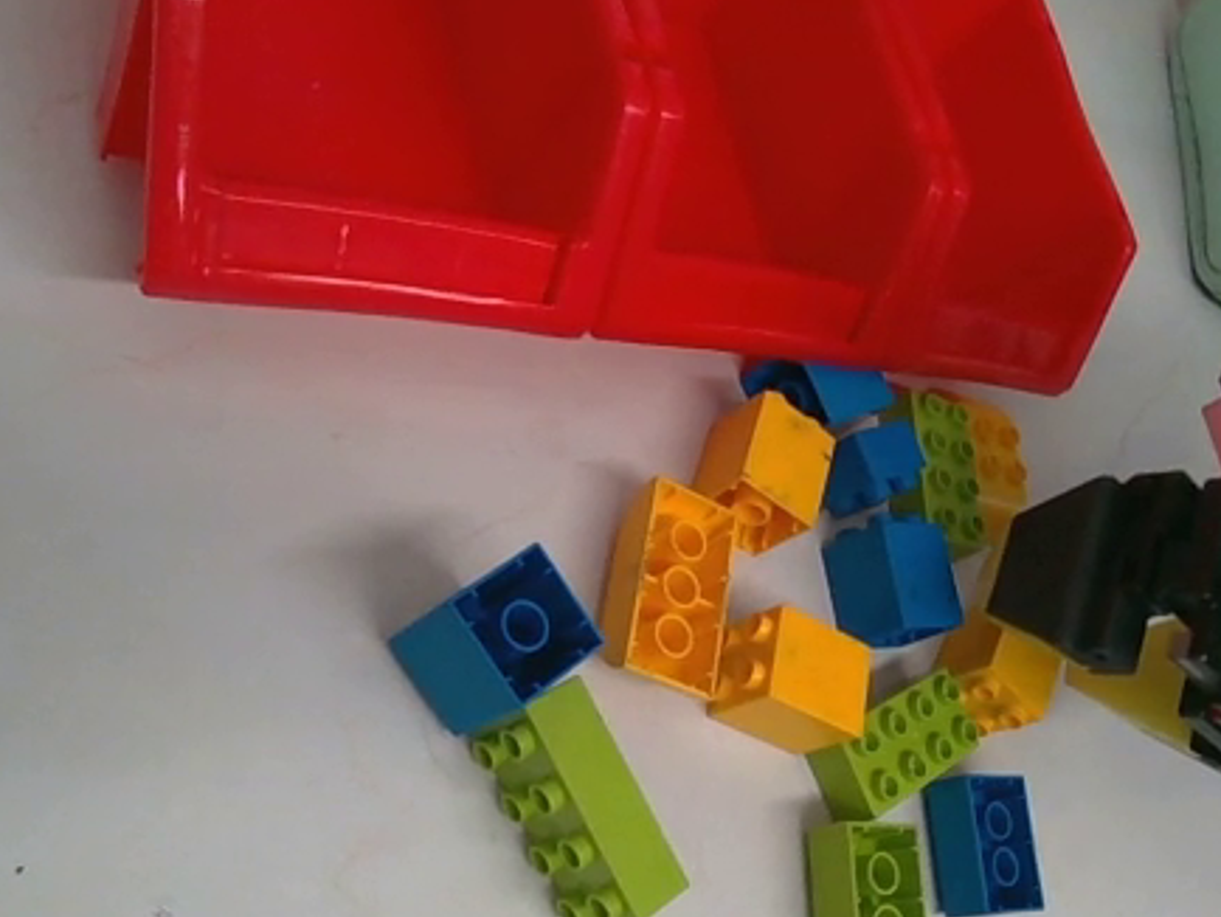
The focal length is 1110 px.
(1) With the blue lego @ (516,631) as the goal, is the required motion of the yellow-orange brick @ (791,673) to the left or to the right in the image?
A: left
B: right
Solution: A
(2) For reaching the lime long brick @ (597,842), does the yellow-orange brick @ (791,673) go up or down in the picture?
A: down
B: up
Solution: A
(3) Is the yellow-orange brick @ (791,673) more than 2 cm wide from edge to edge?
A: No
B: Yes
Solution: B
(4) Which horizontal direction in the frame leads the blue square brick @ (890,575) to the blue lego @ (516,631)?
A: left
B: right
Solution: A
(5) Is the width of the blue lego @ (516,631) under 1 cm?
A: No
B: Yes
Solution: A
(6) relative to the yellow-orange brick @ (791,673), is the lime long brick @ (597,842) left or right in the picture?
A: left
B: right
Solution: A
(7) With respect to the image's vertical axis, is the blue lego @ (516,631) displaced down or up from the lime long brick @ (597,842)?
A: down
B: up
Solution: B
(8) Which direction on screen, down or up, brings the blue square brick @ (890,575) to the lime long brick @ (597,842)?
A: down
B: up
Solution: A
